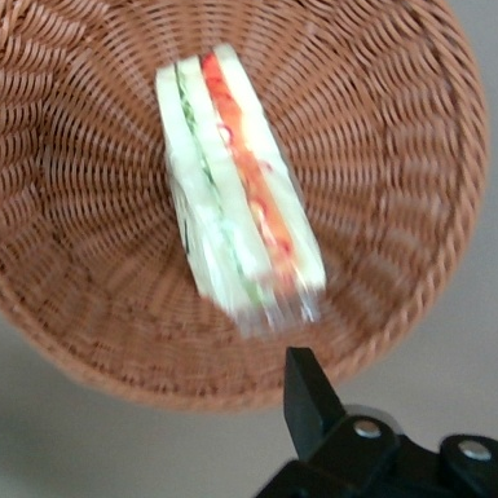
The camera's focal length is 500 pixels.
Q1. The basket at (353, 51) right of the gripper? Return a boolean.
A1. True

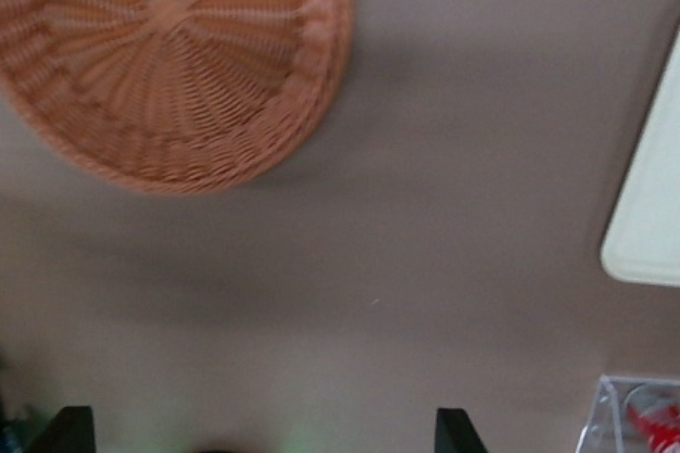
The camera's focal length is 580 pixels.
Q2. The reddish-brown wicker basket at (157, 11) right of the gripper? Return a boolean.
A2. False

